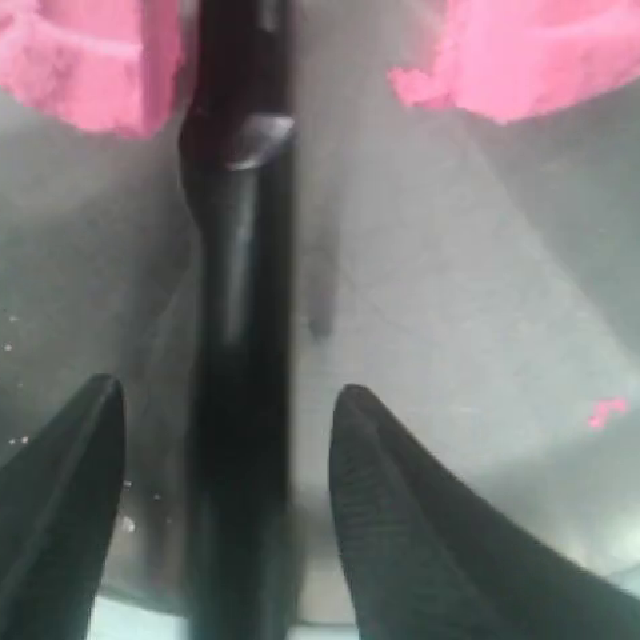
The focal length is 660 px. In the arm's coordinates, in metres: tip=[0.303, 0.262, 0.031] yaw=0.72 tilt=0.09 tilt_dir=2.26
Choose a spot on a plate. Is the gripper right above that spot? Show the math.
Plate: at (450, 295)
Going straight down, the gripper lands at: (231, 449)
Offset right in the image ≈ 0.042 m
Offset up in the image ≈ 0.030 m
Image right, in the arm's axes = (cos(yaw), sin(yaw)) = (cos(0.72), sin(0.72)) = (0.752, 0.659)
Image up, in the arm's axes = (-sin(yaw), cos(yaw)) = (-0.659, 0.752)
Move = offset right · image right + offset up · image up = 0.042 · (0.752, 0.659) + 0.030 · (-0.659, 0.752) = (0.012, 0.050) m
Goal = tip + move = (0.303, 0.262) + (0.012, 0.050) = (0.315, 0.312) m
Length of the move = √(0.012² + 0.050²) = 0.051 m
Lined up (within 0.02 m)? 0.051 ≥ 0.02, so no
